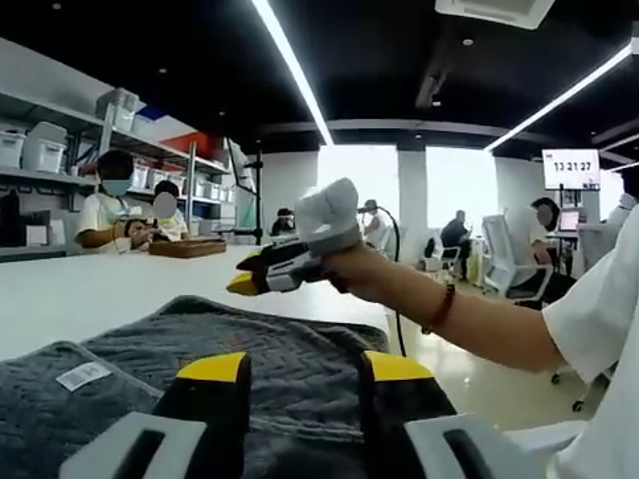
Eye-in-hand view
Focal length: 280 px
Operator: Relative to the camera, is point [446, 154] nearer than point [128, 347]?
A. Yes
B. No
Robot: B
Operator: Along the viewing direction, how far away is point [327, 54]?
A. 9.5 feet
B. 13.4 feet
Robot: A
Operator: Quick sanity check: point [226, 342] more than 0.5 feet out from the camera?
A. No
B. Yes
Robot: B
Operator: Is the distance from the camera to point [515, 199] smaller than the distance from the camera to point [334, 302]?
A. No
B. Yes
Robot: A
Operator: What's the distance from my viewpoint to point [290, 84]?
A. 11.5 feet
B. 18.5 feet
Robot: A
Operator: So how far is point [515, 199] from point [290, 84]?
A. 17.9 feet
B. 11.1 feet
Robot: A
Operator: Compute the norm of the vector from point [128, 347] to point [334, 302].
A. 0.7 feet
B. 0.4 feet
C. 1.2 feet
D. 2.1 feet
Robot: C
